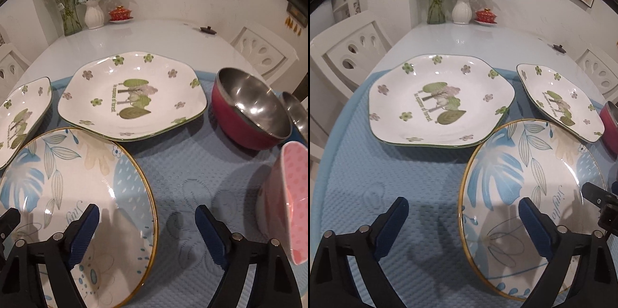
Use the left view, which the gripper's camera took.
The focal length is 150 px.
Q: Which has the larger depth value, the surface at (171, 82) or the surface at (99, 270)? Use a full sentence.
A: In terms of distance to the camera, between the surface at (171, 82) and the surface at (99, 270) the larger belongs to the surface at (171, 82).
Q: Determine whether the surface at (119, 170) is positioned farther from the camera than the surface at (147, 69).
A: No
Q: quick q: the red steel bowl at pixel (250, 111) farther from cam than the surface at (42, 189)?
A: Yes
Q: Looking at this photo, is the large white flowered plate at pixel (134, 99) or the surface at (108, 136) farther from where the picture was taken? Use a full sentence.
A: Of the two, the large white flowered plate at pixel (134, 99) and the surface at (108, 136), the farther is the large white flowered plate at pixel (134, 99).
